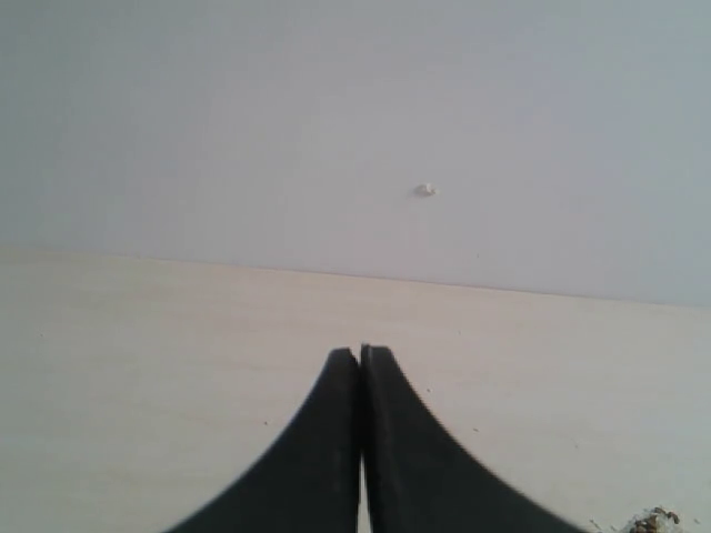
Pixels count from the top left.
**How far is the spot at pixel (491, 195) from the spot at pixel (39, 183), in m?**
0.524 m.

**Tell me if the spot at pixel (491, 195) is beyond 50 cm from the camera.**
Yes.

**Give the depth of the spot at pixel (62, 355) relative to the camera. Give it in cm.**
48.3 cm.

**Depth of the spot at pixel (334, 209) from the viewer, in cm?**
66.2 cm.

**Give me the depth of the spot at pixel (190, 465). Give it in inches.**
15.3 in.

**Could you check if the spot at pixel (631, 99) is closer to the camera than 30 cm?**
No.

